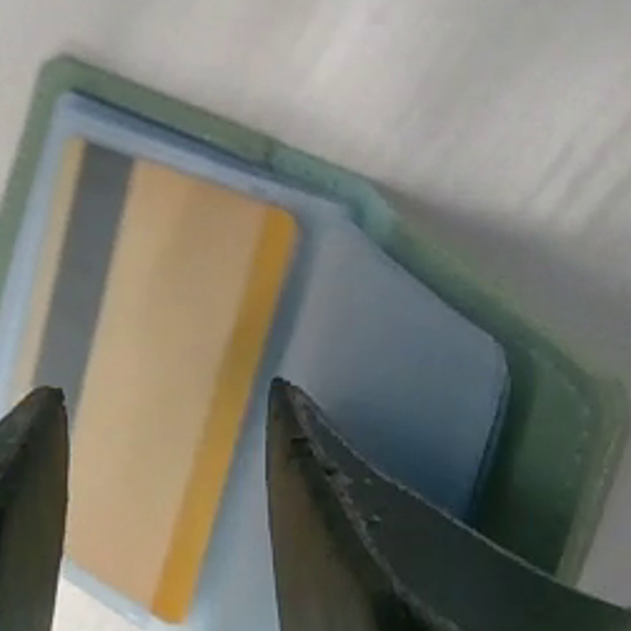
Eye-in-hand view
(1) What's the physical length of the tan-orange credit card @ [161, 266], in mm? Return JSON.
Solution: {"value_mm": 84}
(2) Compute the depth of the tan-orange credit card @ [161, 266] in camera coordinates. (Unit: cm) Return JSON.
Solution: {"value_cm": 18.9}
